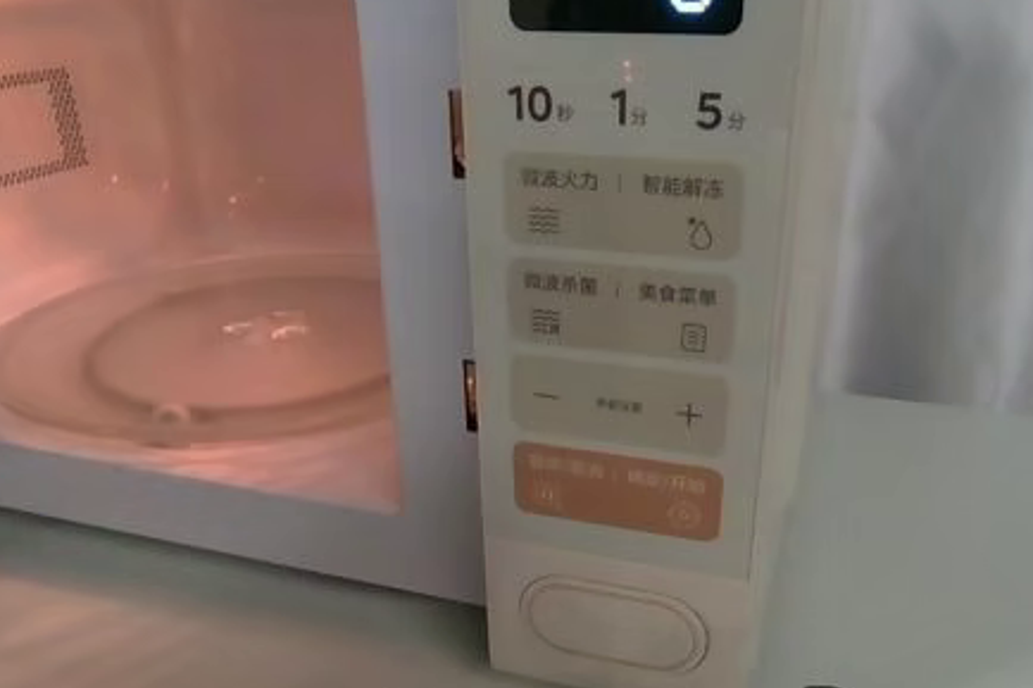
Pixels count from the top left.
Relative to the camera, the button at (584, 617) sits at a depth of 279 millimeters.
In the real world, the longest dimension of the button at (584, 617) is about 55 millimeters.
